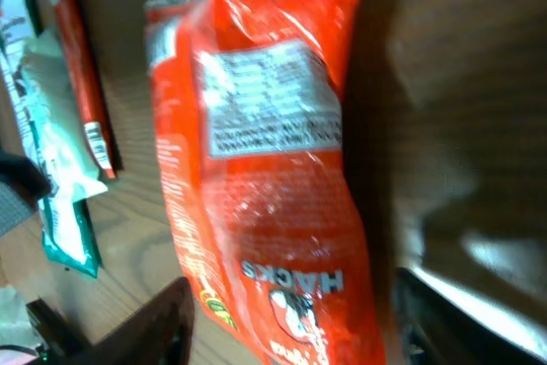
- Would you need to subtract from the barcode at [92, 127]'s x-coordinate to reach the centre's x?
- No
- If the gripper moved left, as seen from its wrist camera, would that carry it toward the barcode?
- Yes
